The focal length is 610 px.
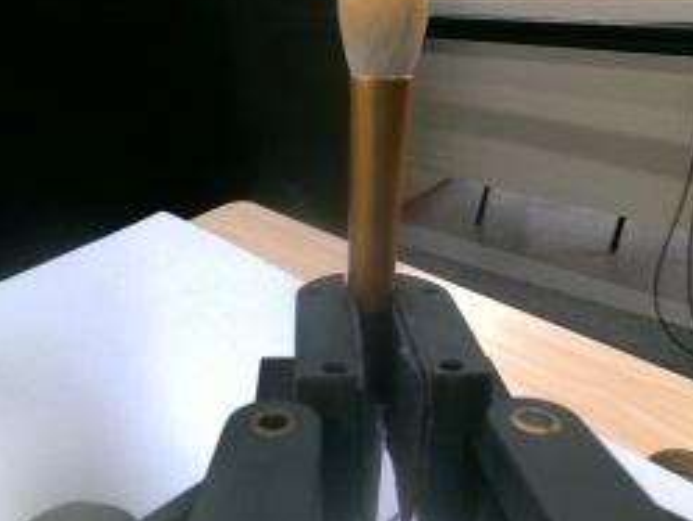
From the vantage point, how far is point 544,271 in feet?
5.724

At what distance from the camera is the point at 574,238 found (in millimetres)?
1886

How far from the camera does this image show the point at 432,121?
1.716 metres

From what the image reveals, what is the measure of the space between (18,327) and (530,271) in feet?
4.896

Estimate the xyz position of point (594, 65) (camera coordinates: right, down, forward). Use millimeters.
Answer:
(535, -422, 1361)

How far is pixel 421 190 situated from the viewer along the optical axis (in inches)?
86.64

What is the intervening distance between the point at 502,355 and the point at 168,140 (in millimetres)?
1115

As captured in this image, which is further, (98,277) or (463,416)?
(98,277)

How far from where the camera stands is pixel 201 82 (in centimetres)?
141.7

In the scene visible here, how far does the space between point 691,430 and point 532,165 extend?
4.181ft

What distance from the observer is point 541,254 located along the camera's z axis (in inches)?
71.89

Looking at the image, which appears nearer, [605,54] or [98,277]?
[98,277]

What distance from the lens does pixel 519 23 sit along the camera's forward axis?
3.457 ft

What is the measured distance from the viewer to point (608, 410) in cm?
38.9

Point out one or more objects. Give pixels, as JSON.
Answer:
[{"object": "brush", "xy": [379, 165]}]

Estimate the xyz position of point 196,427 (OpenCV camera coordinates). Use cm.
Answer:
(-9.6, 10.6, 37.4)

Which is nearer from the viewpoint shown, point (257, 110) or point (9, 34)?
point (9, 34)

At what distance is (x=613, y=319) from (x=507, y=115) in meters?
0.571
